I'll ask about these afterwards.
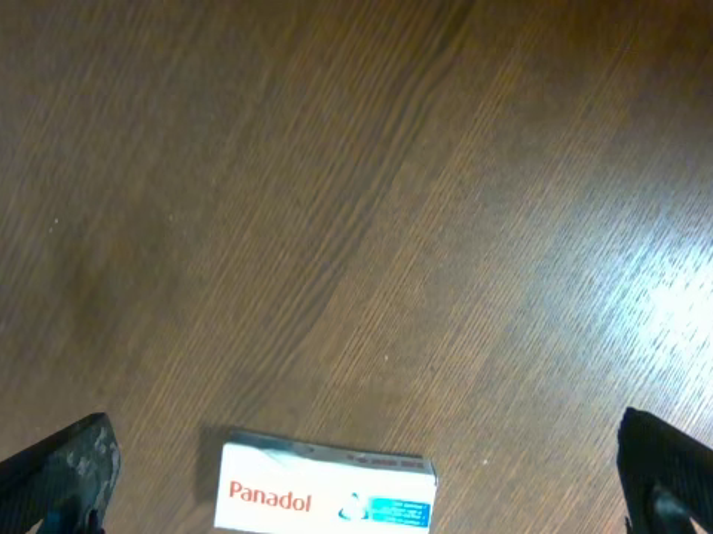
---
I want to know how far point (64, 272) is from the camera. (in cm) 29.4 centimeters
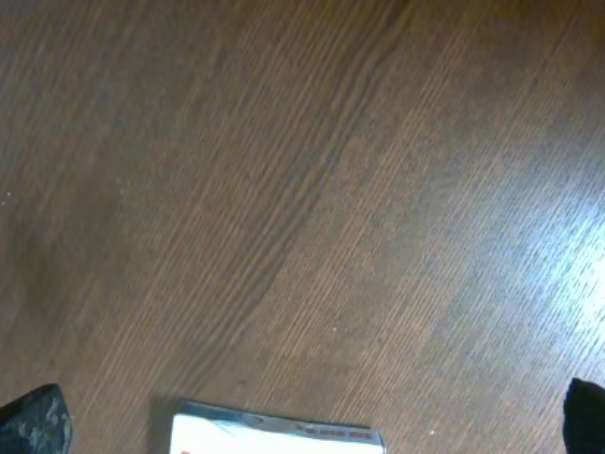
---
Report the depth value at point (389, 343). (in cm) 29.0 centimeters
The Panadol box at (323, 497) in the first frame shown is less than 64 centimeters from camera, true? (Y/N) Y
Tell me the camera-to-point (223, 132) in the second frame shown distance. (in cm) 28.8 centimeters
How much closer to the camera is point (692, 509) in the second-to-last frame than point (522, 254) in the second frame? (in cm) 21.4 centimeters
